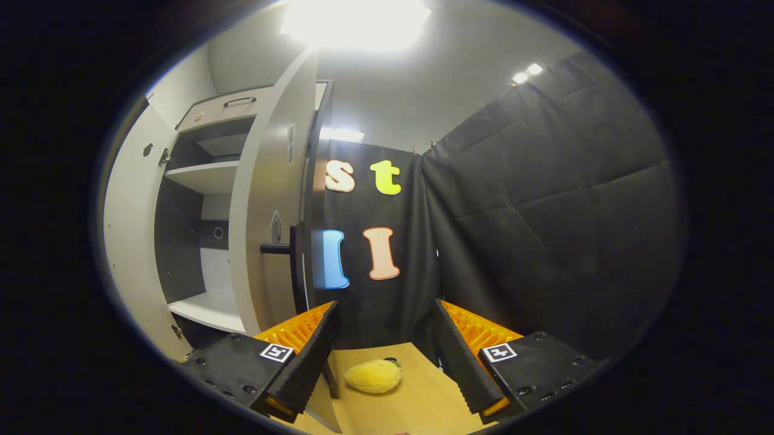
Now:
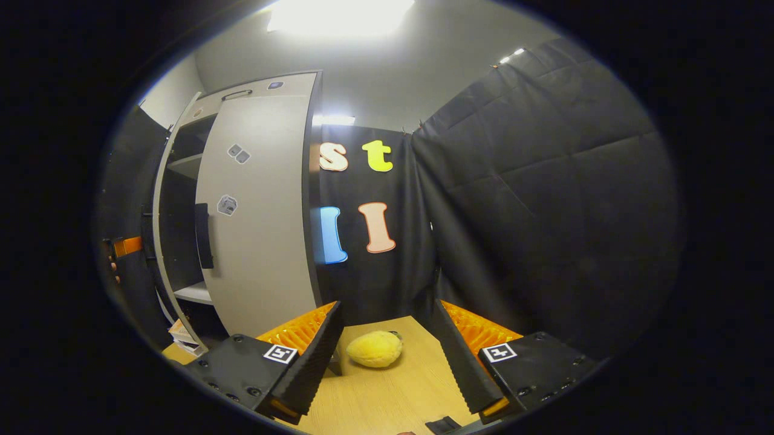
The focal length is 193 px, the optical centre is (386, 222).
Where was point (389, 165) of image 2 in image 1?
[397, 188]
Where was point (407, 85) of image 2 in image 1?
[418, 104]
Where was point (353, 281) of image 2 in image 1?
[353, 307]
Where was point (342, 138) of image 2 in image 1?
[350, 156]
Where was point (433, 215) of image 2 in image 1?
[440, 243]
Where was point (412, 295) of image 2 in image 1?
[413, 323]
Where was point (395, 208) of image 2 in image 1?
[401, 234]
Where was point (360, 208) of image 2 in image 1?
[365, 232]
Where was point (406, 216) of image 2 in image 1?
[412, 243]
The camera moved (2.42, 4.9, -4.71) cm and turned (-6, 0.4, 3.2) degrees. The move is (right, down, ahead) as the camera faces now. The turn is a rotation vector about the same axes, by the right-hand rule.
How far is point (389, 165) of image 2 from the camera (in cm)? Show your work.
Same point in image 1: (397, 188)
Lens distortion: too large to triangulate
Depth by eye ≈ 118.6 cm
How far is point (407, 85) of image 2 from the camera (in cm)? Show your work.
Same point in image 1: (418, 104)
Lens distortion: too large to triangulate
Depth by eye ≈ 154.4 cm
